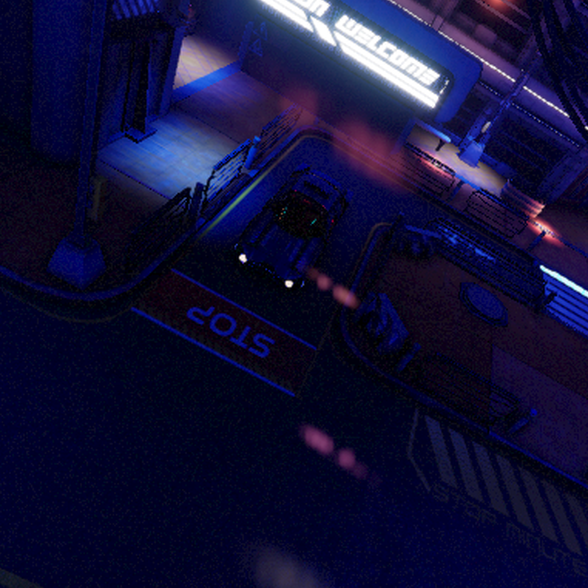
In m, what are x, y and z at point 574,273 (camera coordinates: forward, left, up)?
(22.61, -13.31, 0.87)

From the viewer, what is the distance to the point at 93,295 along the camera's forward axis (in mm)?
11026

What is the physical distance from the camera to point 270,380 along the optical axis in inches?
447

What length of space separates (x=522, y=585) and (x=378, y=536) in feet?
11.8

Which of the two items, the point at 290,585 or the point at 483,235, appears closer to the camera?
the point at 290,585

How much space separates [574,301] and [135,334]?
61.4ft

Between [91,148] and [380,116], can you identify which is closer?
[380,116]

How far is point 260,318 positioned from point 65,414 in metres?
5.14

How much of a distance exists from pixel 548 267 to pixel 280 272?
14863 millimetres

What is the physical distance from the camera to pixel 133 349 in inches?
418

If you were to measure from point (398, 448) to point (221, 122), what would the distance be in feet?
44.0

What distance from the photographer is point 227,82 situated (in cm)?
2174

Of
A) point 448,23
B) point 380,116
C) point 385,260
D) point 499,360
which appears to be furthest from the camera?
point 448,23

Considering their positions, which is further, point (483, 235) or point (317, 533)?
point (483, 235)

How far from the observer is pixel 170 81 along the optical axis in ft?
55.7

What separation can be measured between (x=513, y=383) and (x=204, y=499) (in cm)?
1029

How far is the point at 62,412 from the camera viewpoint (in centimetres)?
904

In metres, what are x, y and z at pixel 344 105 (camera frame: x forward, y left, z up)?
(7.49, -0.77, 2.65)

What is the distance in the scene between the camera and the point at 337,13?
6.99 m

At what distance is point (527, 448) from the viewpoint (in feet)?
41.5

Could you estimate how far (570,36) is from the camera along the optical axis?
2444 centimetres

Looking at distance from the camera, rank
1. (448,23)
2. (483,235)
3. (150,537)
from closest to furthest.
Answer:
(150,537), (483,235), (448,23)

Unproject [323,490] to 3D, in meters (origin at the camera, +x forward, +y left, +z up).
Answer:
(9.73, -0.62, -4.07)
